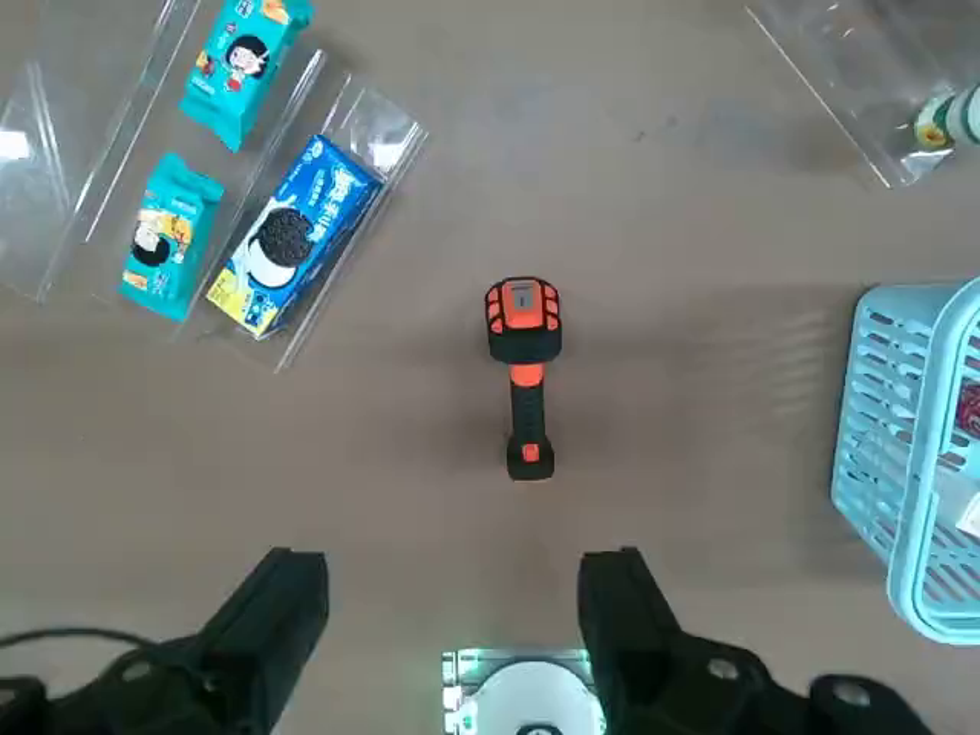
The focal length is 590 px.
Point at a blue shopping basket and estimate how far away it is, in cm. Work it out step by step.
Position in the image: (913, 359)
Opposite edges: (905, 287), (905, 619)
Size in the image = 619 - 287 = 332 px
Physical size ~ 29.7 cm
Distance = focal length * physical size / size in the image = 590 * 29.7 / 332 = 52.8 cm
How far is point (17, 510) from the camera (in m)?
0.68
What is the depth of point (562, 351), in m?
0.63
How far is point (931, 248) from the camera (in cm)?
59.6
